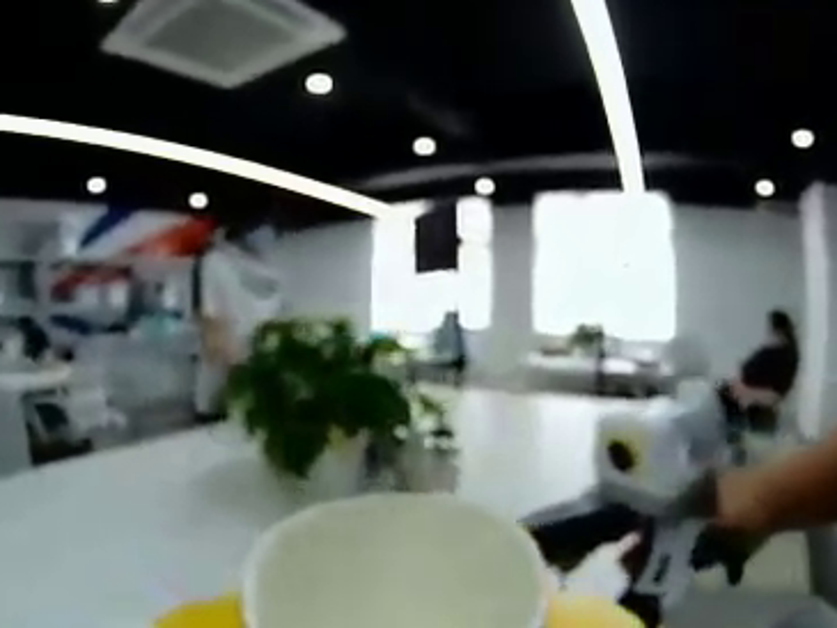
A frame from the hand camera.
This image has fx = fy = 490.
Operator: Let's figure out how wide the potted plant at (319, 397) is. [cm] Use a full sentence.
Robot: Edge to edge, the potted plant at (319, 397) spans 29.5 cm.
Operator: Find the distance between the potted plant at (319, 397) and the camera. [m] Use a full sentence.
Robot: From the lens, the potted plant at (319, 397) is about 0.745 m away.
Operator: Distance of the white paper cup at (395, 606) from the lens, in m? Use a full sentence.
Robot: The depth of the white paper cup at (395, 606) is 0.102 m.
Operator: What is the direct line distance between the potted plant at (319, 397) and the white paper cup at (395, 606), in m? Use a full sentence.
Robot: Between the potted plant at (319, 397) and the white paper cup at (395, 606), the distance is 0.651 m.
